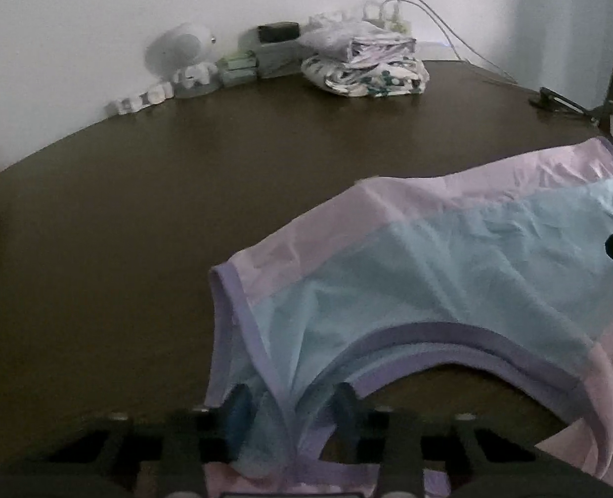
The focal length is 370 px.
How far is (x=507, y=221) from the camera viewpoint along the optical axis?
25.5 cm

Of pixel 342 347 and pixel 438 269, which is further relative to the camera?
pixel 438 269

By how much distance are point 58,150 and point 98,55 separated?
186 mm

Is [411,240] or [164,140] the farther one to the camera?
[164,140]

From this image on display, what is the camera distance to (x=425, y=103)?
45.7 centimetres

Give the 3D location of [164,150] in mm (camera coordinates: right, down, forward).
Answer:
(-167, -123, 411)

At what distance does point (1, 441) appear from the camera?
15.1cm

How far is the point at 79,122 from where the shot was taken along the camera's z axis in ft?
1.89

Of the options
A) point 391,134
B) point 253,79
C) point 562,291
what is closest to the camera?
point 562,291

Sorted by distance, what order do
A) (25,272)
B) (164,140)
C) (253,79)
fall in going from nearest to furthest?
(25,272) → (164,140) → (253,79)

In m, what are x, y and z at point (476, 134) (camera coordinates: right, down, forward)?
(0.195, -0.139, 0.384)

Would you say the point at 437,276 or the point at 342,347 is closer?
the point at 342,347

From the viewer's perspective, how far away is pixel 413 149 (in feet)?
1.17

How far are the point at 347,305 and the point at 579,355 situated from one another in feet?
0.46

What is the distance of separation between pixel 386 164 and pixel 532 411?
24.3 cm

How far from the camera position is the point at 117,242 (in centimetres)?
28.5

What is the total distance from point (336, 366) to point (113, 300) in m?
0.16

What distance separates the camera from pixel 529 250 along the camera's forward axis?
23.2 centimetres

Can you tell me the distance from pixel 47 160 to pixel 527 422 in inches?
26.37

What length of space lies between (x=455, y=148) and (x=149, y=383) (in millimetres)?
350

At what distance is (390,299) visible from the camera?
0.664ft

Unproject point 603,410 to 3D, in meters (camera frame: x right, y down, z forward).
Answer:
(0.157, 0.075, 0.132)

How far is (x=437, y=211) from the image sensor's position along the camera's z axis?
0.26m
